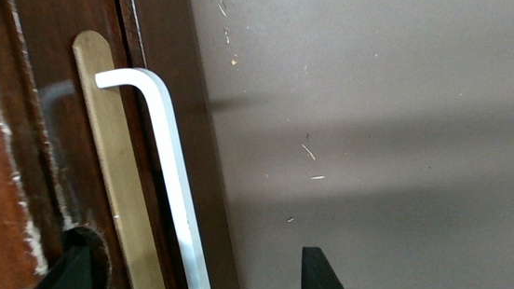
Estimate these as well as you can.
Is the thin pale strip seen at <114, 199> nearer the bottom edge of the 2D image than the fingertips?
no
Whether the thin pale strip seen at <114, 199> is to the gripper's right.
no
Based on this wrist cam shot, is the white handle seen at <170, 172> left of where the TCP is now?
yes
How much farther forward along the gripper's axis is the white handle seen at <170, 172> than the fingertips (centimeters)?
1.0 cm
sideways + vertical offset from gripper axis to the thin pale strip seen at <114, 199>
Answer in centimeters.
3.9 cm to the left, 2.4 cm up
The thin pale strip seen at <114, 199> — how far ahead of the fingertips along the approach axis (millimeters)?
8 mm
